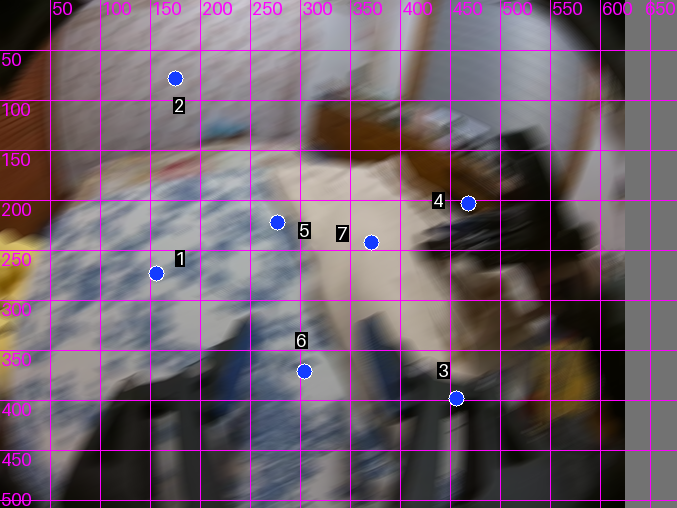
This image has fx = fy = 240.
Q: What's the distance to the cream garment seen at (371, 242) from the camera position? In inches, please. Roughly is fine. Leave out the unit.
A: 9
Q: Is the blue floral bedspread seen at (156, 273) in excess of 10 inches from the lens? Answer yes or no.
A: No.
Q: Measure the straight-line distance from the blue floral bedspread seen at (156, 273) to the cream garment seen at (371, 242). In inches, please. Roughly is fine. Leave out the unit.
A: 8
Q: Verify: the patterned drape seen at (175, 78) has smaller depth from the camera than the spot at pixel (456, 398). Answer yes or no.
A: No.
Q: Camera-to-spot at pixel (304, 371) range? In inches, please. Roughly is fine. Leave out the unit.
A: 6
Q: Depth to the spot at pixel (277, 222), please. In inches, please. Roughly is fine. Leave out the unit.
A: 11
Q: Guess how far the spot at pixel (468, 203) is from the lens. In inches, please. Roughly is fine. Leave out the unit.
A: 48
